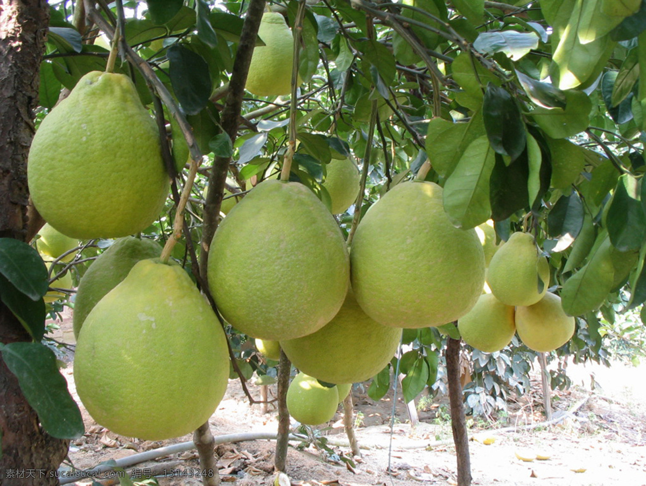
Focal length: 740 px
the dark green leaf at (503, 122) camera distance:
0.783 m.
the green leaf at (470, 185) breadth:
0.049 m.
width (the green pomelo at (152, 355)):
0.167 m.
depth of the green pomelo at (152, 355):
0.801 m.
